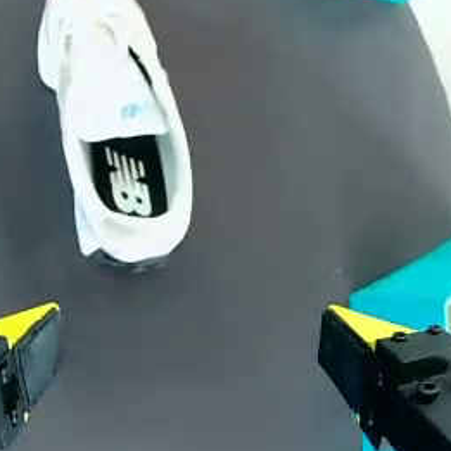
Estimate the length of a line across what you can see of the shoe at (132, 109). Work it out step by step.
Actual span: about 8.4 cm
Opposite edges: (61, 126), (176, 99)
Span in pixels = sqrt((176 - 61)^2 + (126 - 99)^2) = 118 px
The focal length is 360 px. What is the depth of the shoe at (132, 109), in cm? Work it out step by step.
Depth = focal length * actual span / span in pixels = 360 * 8.4 / 118 = 25.6 cm
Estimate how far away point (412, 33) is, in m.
0.51
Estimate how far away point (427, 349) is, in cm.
6.3
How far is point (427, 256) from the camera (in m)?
0.42
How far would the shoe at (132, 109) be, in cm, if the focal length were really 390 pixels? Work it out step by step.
Depth = focal length * actual span / span in pixels = 390 * 8.4 / 118 = 27.8 cm
